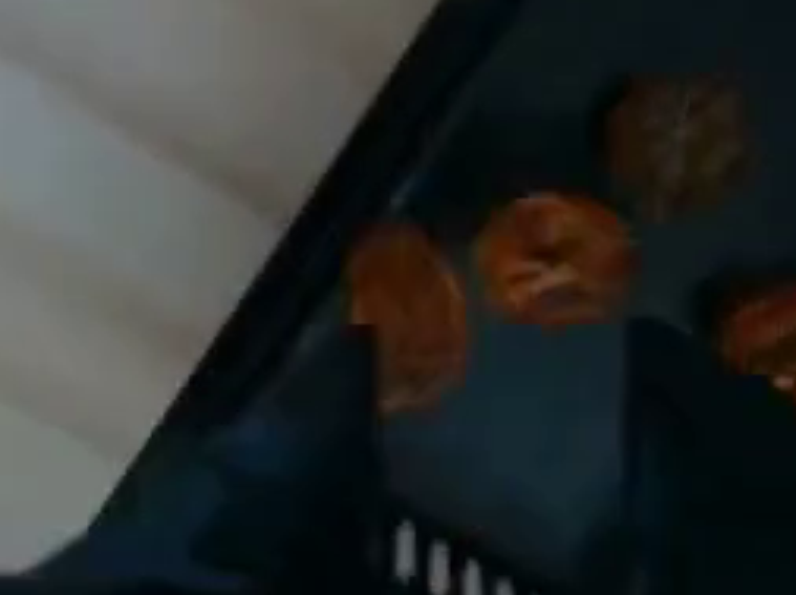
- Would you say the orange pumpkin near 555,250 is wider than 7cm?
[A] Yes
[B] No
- B
